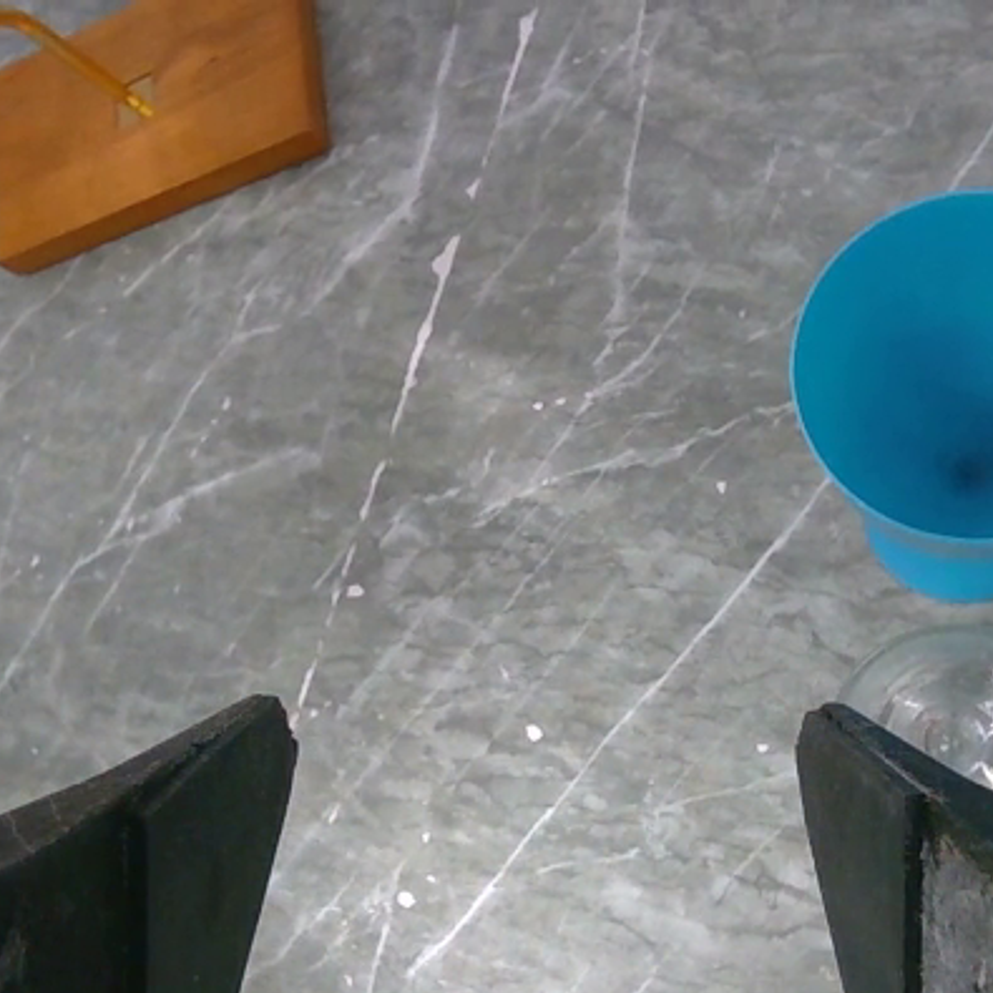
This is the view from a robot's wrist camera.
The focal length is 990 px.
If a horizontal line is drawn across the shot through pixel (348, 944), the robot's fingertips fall above it.
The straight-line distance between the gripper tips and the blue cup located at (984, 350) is 20.5 centimetres.
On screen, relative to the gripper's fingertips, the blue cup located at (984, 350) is higher.
